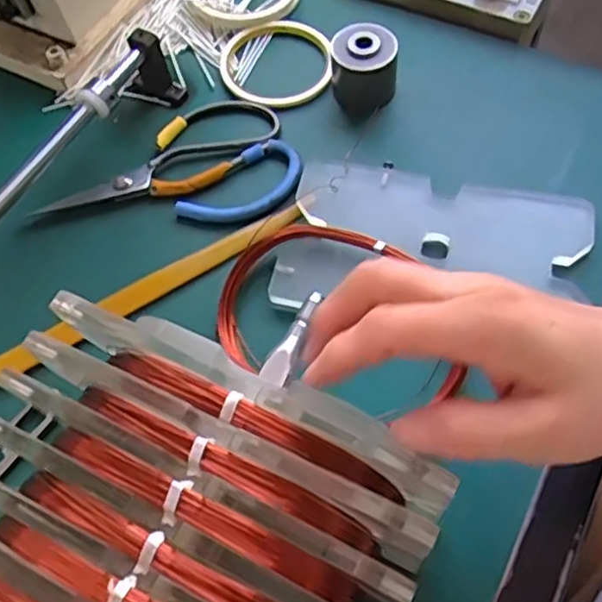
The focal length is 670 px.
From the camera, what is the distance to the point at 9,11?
0.51 m

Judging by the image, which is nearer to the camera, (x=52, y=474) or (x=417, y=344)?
(x=417, y=344)

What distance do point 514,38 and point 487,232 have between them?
0.644 feet

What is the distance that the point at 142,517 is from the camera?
0.893 feet

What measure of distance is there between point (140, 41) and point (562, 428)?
15.35 inches

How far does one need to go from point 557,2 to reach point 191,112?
2.624 ft

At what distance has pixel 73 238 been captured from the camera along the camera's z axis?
46.4 cm

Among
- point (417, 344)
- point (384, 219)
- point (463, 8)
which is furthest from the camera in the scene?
point (463, 8)

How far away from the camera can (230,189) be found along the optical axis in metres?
0.47

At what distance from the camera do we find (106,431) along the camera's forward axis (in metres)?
0.28

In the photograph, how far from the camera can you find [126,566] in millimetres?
264

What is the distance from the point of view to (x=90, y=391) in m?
0.29

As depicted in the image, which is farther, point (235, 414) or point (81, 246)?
point (81, 246)

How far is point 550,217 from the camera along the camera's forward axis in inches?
17.03

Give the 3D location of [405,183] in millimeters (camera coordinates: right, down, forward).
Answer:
(71, -80, 447)

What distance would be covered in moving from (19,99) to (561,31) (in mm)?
949

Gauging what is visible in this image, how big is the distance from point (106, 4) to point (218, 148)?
164 mm

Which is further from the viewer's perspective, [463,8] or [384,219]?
[463,8]

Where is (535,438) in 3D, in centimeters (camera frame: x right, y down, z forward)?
(7.5, 4.4, 21.5)

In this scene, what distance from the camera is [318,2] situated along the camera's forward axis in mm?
572

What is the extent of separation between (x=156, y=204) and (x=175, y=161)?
3.8 centimetres

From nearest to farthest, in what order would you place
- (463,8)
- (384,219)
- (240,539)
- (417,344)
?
(417,344) → (240,539) → (384,219) → (463,8)

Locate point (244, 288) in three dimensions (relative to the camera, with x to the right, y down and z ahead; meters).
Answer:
(-0.036, -0.008, 0.435)
